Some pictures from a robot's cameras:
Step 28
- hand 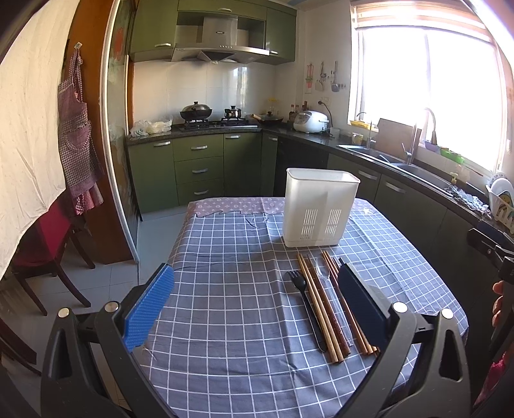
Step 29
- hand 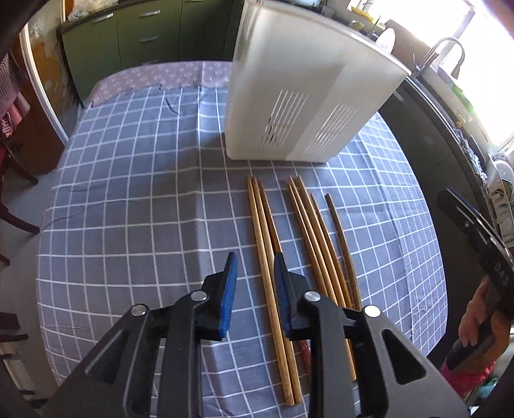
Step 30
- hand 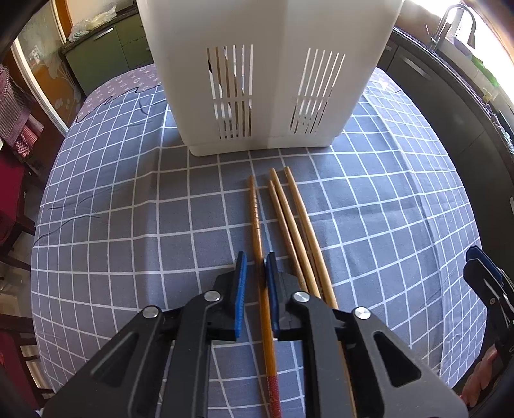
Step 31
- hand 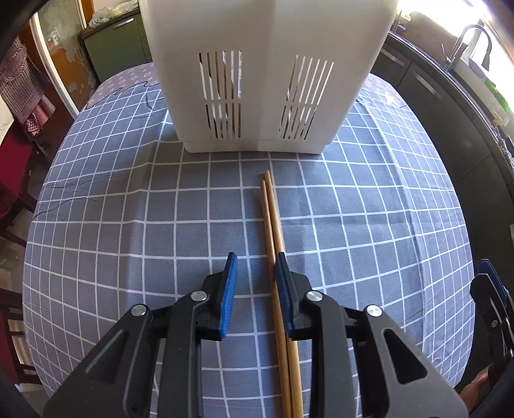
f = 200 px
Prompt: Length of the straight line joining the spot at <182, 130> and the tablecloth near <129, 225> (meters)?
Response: 0.1 m.

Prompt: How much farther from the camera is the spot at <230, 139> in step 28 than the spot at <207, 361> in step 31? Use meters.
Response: 1.6 m.

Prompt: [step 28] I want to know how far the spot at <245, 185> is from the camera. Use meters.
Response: 2.1 m.

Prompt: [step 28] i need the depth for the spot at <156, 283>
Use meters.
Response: 0.1 m.

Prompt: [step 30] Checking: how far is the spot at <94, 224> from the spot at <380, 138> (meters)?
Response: 0.3 m.

